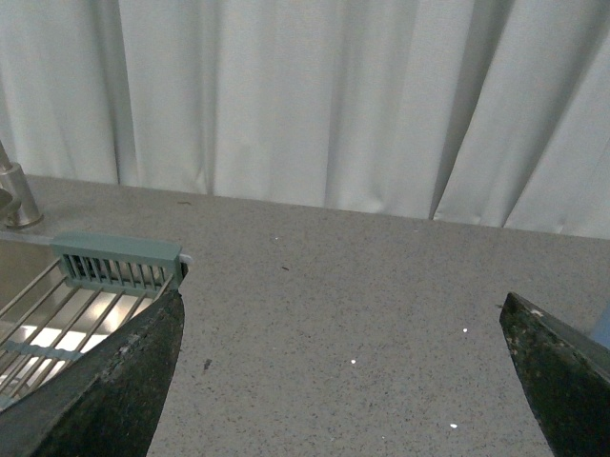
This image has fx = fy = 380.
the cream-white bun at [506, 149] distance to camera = can't see any cream-white bun
pixel of the tap = [14, 195]
